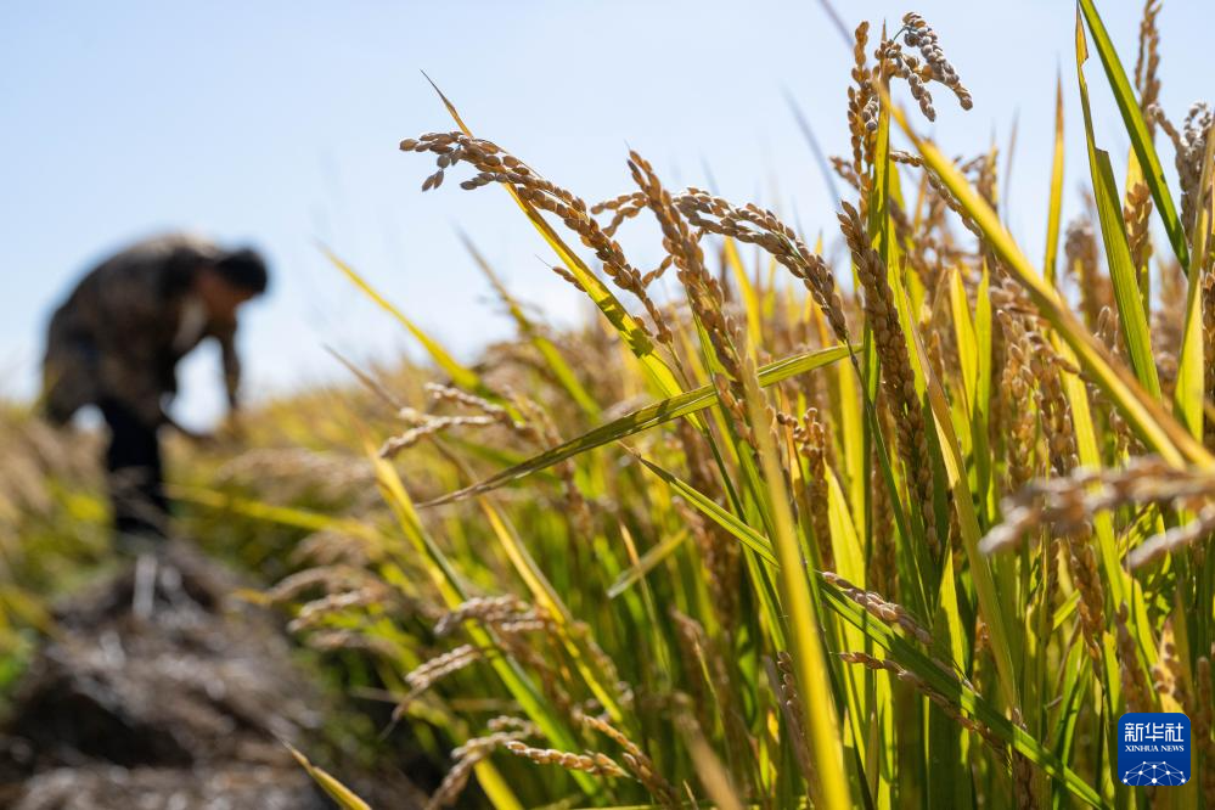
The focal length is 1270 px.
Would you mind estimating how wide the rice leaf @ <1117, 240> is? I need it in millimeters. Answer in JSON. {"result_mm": 12}
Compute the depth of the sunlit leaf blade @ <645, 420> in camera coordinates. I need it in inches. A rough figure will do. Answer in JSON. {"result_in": 27}
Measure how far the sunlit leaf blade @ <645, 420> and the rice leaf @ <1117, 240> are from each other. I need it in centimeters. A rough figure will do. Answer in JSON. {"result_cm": 28}
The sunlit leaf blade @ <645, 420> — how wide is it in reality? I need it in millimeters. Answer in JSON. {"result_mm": 11}
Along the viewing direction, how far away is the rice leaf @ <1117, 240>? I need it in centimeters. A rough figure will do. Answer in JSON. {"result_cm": 70}
